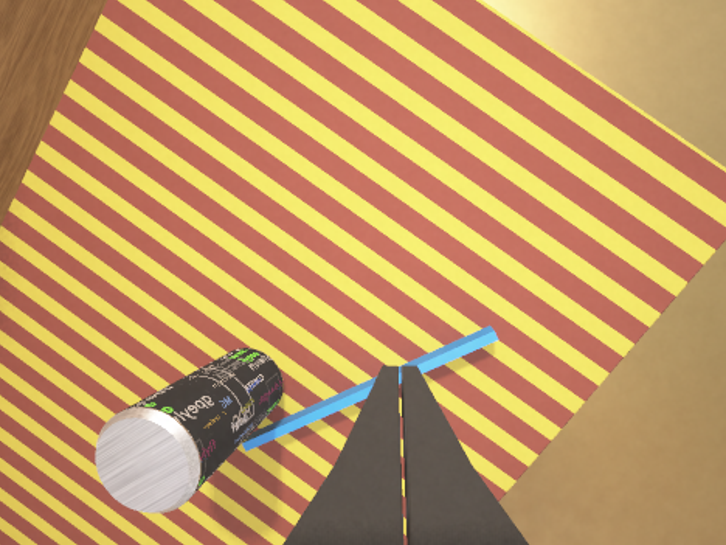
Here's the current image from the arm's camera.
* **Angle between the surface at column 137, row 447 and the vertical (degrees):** 90 degrees
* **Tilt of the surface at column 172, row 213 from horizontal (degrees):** 0 degrees
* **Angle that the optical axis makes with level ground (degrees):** 78 degrees
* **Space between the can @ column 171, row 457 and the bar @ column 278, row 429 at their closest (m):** 0.01 m
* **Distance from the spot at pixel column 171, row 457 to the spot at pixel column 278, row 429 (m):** 0.11 m
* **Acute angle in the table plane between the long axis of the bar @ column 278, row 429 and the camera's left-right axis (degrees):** 27 degrees
